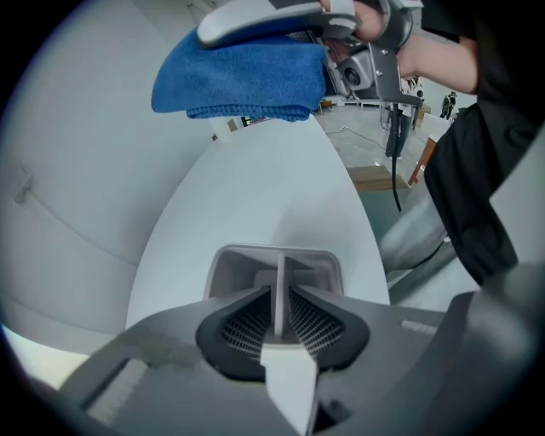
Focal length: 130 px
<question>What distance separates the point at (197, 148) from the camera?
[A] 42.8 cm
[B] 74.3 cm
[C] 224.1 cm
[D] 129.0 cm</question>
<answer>B</answer>
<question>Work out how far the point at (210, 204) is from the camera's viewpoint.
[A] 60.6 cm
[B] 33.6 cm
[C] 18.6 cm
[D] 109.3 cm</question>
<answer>B</answer>
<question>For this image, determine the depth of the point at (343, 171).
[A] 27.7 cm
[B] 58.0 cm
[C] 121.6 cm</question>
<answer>A</answer>
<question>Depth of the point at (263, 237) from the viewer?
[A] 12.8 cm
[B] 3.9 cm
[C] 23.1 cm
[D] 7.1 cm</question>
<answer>C</answer>
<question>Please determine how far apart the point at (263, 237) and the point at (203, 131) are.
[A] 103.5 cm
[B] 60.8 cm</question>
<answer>A</answer>
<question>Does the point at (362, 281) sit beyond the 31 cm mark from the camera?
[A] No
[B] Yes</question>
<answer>A</answer>
